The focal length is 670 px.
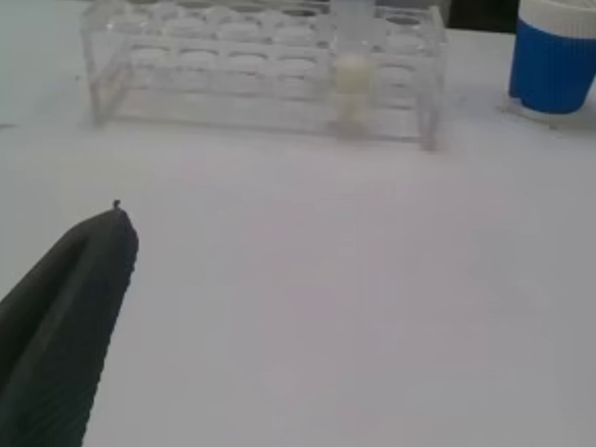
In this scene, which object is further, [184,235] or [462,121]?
[462,121]

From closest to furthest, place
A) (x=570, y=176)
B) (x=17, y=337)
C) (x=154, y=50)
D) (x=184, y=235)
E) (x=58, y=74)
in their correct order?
(x=17, y=337) → (x=184, y=235) → (x=570, y=176) → (x=154, y=50) → (x=58, y=74)

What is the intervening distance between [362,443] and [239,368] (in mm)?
65

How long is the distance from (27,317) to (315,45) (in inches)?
15.32

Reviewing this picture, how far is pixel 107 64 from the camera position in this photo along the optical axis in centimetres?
46.5

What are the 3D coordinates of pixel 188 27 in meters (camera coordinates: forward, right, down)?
(0.457, -0.072, -0.130)

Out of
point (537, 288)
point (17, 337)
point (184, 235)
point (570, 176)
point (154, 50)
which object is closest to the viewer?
point (17, 337)

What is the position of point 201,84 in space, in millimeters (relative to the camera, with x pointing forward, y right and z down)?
(487, -69, -99)

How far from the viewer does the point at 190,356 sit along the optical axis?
0.298m

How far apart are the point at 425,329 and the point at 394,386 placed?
41 mm

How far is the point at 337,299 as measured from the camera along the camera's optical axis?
33.4 cm

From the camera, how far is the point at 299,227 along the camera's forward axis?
0.382m

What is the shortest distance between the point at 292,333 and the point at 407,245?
0.314 feet

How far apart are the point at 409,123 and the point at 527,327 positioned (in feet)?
0.697

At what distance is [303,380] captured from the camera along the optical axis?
28.9cm

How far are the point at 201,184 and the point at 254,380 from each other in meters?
0.162

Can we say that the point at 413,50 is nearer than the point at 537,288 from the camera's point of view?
No

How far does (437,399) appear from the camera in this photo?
0.925 feet

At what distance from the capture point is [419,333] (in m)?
0.315

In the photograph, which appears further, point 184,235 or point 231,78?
point 231,78

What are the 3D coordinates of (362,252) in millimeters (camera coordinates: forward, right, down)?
(365, 36, 16)

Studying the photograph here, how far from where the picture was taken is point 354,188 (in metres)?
0.417

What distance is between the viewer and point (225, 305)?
327mm
